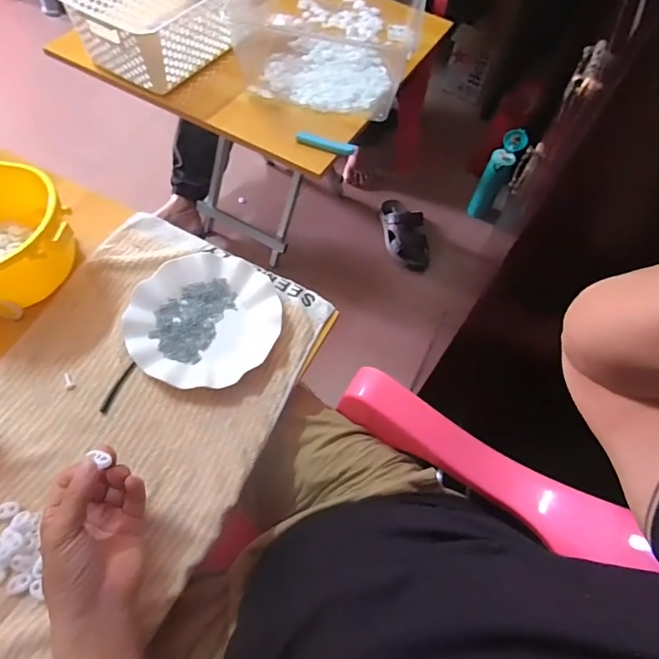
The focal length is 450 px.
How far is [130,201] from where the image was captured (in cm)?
166.9

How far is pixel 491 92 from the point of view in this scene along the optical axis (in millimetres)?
1630

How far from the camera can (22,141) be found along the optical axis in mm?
2043

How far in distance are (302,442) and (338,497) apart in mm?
75

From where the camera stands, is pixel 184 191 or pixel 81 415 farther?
pixel 184 191

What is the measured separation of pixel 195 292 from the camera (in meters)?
0.578

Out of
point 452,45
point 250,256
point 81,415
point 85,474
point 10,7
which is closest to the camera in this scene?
point 85,474

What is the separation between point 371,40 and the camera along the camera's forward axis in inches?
35.92

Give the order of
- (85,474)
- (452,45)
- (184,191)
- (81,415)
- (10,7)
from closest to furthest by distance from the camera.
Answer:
1. (85,474)
2. (81,415)
3. (184,191)
4. (452,45)
5. (10,7)

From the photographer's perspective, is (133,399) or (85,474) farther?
(133,399)

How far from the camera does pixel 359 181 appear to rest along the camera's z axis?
1439 millimetres

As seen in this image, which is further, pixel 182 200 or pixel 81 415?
pixel 182 200

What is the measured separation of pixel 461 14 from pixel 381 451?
5.221 ft

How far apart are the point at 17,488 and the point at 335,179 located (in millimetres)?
1133

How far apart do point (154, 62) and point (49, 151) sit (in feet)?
5.929

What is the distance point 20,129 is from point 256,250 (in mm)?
1526

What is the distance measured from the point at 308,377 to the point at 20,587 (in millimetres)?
653

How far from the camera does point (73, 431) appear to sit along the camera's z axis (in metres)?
0.476

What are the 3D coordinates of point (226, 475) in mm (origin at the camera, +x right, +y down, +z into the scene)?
(-111, 156, 473)

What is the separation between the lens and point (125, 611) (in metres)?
0.360

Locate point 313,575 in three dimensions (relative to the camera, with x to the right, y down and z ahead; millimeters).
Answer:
(-19, 267, 481)

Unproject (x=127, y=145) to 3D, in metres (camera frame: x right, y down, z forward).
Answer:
(-0.720, -0.649, 1.579)

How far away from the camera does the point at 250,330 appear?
1.792 feet
